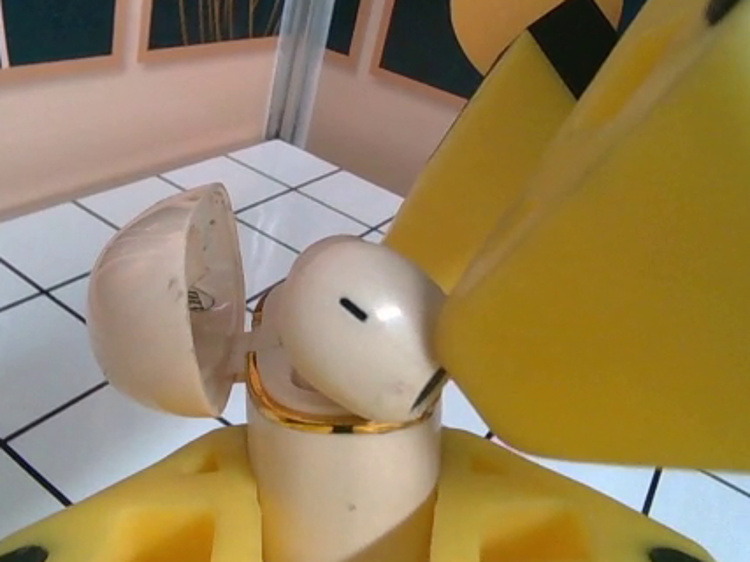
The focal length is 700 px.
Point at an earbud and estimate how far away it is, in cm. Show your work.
Location: (357, 308)
Opposite edges: (289, 279), (445, 377)
Size in pixels = √((445 − 289)² + (377 − 279)²) = 184 px
Physical size ≈ 1.8 cm
Depth = focal length × physical size / size in pixels = 700 × 1.8 / 184 = 6.8 cm
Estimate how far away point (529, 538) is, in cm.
7.3
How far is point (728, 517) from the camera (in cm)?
43.2
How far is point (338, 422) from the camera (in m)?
0.071
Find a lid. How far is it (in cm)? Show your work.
Location: (165, 295)
Opposite edges: (165, 201), (165, 410)
Size in pixels = 410 − 201 = 209 px
Physical size ≈ 2.8 cm
Depth = focal length × physical size / size in pixels = 700 × 2.8 / 209 = 9.4 cm
